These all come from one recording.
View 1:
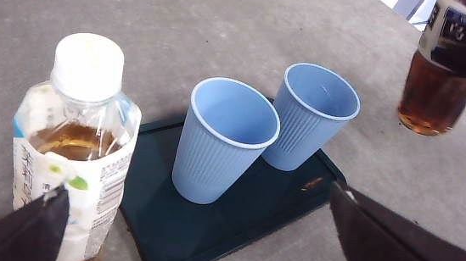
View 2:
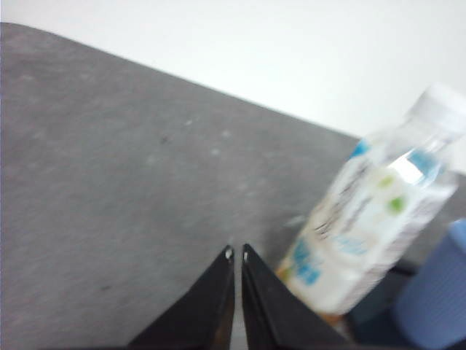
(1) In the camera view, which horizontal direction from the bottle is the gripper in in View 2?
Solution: Left
